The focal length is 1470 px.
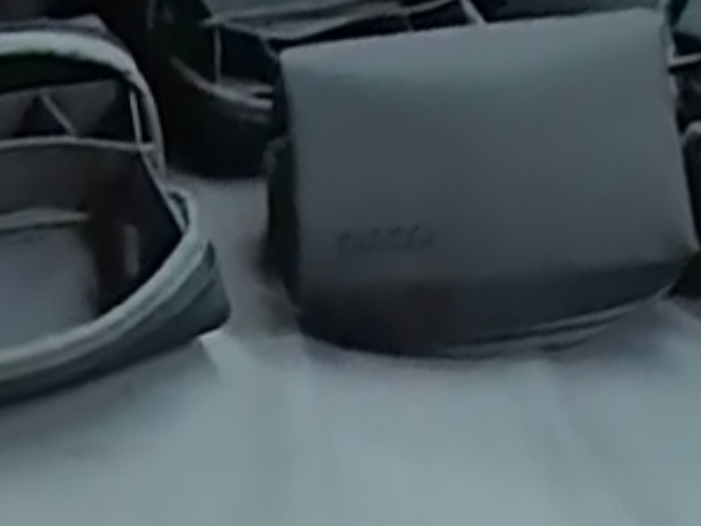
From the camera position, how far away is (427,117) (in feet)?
1.840

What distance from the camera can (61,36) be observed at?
562 mm

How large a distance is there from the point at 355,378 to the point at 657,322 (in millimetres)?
132

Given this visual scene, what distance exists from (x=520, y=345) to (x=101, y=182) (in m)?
0.177

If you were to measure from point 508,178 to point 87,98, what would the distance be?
0.556ft

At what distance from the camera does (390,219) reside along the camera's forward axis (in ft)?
1.855

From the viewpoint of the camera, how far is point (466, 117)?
55.8 cm

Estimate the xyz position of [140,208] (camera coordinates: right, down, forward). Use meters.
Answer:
(-0.084, -0.022, 0.584)

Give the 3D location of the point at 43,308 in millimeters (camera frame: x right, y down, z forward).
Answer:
(-123, 18, 584)

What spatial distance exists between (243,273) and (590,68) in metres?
0.176

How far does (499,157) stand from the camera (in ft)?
1.833

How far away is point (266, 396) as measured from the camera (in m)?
0.541

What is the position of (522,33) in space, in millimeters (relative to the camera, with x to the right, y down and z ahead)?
(68, -91, 582)

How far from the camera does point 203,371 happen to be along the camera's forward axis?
56.7 centimetres

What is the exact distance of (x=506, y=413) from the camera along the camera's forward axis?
532 millimetres

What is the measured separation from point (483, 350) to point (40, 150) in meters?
0.188

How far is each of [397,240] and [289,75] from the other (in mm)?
80

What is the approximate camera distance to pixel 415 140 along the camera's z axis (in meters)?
0.561
